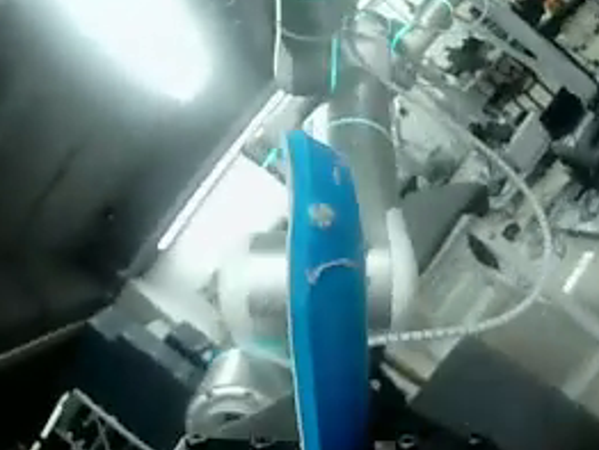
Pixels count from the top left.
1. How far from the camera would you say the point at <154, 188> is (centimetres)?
593.9
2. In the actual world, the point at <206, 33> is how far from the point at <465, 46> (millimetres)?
2390
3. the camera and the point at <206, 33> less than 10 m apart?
yes
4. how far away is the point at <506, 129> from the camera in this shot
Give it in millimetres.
3063
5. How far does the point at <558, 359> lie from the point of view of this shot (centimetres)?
147.9
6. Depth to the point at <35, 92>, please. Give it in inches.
116.9
